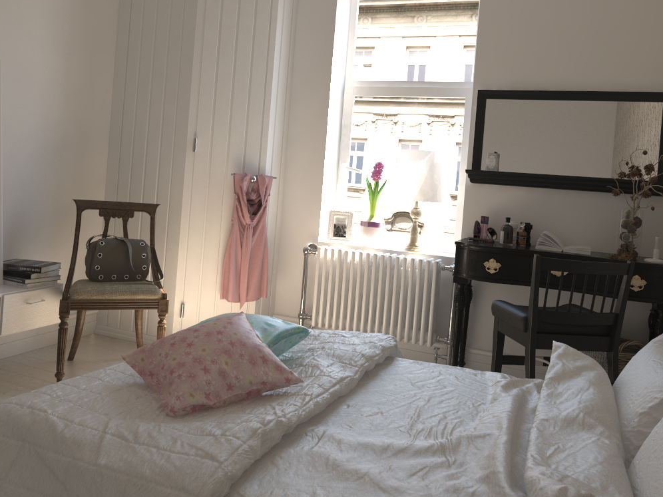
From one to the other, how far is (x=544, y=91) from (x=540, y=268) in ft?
4.53

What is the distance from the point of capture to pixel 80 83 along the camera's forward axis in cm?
350

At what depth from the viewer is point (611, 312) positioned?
2589 millimetres

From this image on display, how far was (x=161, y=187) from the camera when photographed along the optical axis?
12.0ft

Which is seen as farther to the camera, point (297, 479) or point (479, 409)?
point (479, 409)

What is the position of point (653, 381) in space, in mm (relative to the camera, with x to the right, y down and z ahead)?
(822, 337, 1541)

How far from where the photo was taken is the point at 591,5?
3257mm

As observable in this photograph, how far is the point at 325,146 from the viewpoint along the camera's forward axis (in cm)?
392

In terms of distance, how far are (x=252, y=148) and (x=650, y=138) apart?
7.66 ft

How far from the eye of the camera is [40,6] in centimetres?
315

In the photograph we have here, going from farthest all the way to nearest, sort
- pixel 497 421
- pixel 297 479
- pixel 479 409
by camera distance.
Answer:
pixel 479 409 > pixel 497 421 > pixel 297 479

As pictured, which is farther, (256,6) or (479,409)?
(256,6)

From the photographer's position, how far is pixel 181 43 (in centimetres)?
354

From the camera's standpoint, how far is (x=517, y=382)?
6.26ft

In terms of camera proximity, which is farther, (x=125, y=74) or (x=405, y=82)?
(x=405, y=82)

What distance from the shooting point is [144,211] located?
3455mm

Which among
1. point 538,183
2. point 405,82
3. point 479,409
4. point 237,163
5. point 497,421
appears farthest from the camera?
point 405,82

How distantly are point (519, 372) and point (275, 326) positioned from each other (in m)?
2.15

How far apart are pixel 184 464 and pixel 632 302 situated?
290cm

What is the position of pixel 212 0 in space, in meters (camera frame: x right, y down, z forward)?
(-0.74, -1.53, 3.50)

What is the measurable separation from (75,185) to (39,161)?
307mm

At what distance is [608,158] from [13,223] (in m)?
3.33

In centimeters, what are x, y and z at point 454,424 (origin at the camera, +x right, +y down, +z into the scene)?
(33, 46, 161)
